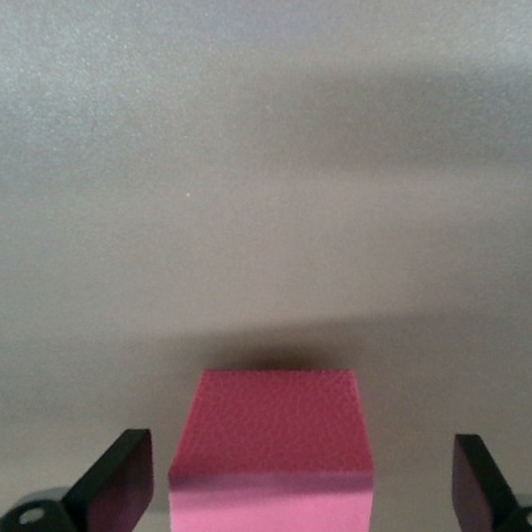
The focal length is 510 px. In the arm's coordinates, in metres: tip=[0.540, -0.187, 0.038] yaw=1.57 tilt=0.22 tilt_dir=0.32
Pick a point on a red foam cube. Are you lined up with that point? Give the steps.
Red foam cube: at (272, 471)
Going straight down, the gripper lands at: (303, 459)
Offset right in the picture ≈ -0.008 m
Offset up in the picture ≈ 0.010 m, after correcting for the viewing angle (in raw pixels, the point is below the landing spot)
Picture right, in the arm's axes = (cos(yaw), sin(yaw)) = (cos(1.57), sin(1.57)) = (0.001, 1.000)
Picture up, in the arm's axes = (-sin(yaw), cos(yaw)) = (-1.000, 0.001)
Move = offset right · picture right + offset up · picture up = -0.008 · (0.001, 1.000) + 0.010 · (-1.000, 0.001) = (-0.010, -0.008) m
New position = tip + move = (0.540, -0.187) + (-0.010, -0.008) = (0.530, -0.195) m
Length of the move = √((-0.010)² + (-0.008)²) = 0.013 m
Lined up (within 0.02 m)? 0.013 < 0.02, so yes
